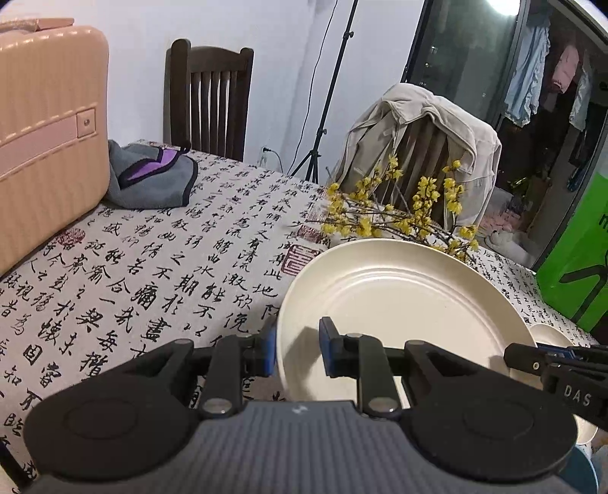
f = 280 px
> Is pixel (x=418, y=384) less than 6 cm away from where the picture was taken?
No.
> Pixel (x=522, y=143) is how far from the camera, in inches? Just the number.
100.8
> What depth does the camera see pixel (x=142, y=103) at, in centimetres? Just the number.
49.2
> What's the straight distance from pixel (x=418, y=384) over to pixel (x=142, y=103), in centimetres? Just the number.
67.9
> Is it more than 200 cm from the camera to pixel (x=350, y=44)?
No.
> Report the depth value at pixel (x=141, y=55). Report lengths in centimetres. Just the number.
40.9
